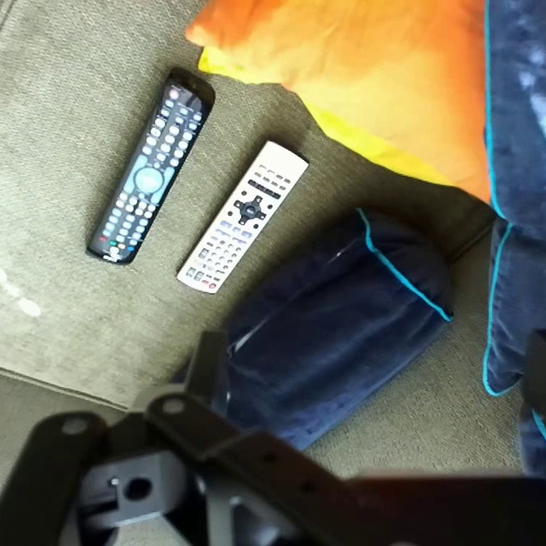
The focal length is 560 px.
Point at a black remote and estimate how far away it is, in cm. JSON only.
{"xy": [184, 105], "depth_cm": 50.7}
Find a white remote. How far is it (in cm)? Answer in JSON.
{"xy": [272, 175], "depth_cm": 56.8}
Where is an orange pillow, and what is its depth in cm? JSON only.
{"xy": [377, 61], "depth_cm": 36.2}
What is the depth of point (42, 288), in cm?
61.0
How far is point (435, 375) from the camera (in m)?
0.605
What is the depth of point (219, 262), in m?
0.626
